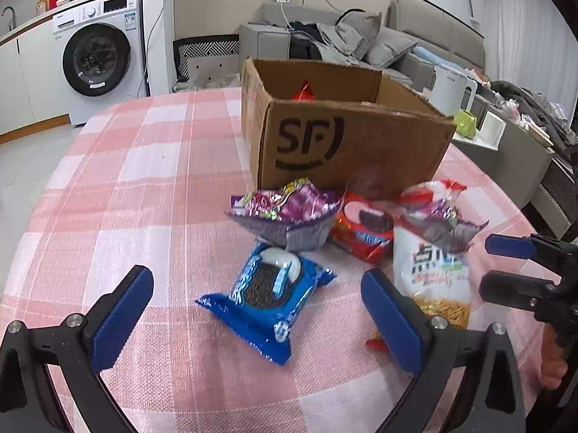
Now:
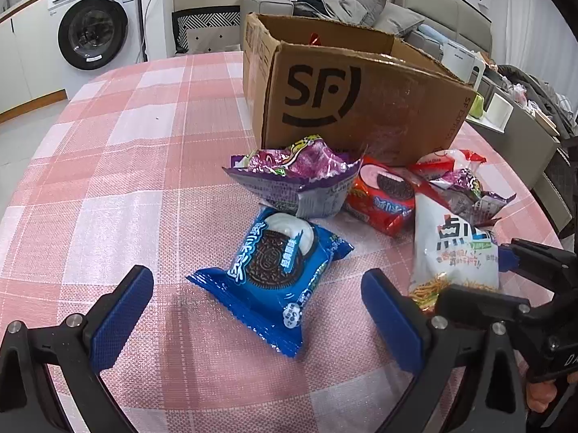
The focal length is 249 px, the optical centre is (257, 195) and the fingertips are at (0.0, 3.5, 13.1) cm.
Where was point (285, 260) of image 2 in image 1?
[276, 287]
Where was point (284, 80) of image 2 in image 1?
[276, 132]
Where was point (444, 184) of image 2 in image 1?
[420, 216]
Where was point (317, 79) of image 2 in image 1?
[304, 130]
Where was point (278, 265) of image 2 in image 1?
[270, 291]
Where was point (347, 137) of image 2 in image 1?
[333, 177]
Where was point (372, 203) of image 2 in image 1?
[354, 236]
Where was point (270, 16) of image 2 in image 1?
[265, 61]
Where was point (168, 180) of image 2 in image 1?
[176, 217]
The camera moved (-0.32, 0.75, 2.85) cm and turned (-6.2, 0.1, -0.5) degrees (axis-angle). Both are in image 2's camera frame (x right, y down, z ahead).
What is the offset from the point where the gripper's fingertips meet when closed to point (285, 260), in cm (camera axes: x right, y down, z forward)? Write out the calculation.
Match in image 1: (276, 287)
Lens distortion: small
Corrected for the turn = (276, 287) rotated by (6.2, -0.1, 0.5) degrees = (274, 258)
Shift in x = 274 - 285 = -11 px
Pixels from centre = 274 - 257 = 17 px
Depth = (focal length × move right - pixels from centre × move ahead) / shift = (249 × (-0.32) - 17 × 2.85) / (-11) = (-79.68 - 48.45) / (-11) = -128.13 / (-11) = 11.6 cm
Right of the camera = (x - centre x) × depth / focal length = (285 - 257) × 11.6 / 249 = 1.3 cm
Down from the camera = (y - centre y) × depth / focal length = (260 - 195) × 11.6 / 249 = 3.0 cm
Offset = (right, down, depth) - fingertips = (1.3, 3.0, 11.6) - (0.0, 3.5, 13.1) = (1.3, -0.5, -1.5) cm
Between the fingers? yes
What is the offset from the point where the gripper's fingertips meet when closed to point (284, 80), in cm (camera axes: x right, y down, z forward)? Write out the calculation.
Match in image 1: (276, 132)
Lens distortion: too large to triangulate
Depth ≈ 15.0 cm
Right of the camera ≈ 1.8 cm
Down from the camera ≈ -7.5 cm
Offset = (right, down, depth) - fingertips = (1.8, -7.5, 15.0) - (0.0, 3.5, 13.1) = (1.8, -11.0, 1.9) cm
Between the fingers? no
